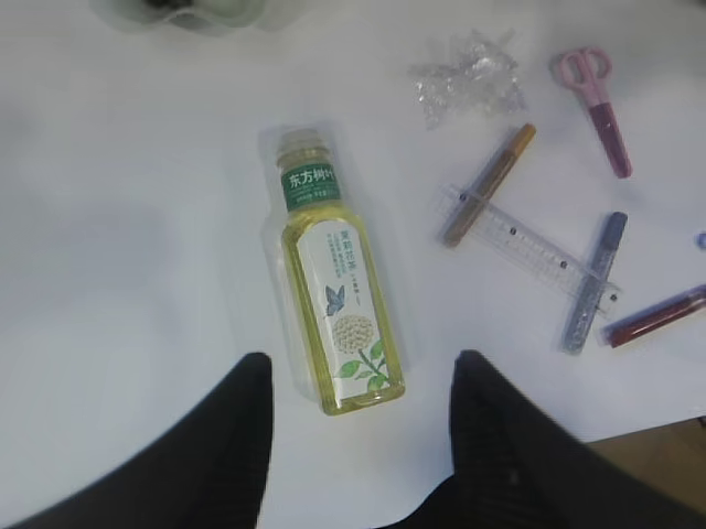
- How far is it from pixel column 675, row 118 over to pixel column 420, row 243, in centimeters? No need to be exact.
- 27 centimeters
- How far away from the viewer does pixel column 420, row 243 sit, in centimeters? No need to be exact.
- 44 centimeters
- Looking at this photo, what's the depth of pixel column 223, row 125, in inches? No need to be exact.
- 17 inches
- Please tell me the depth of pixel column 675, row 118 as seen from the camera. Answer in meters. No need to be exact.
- 0.50 meters
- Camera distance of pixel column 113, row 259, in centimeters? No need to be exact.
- 40 centimeters
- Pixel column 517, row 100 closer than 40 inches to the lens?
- Yes
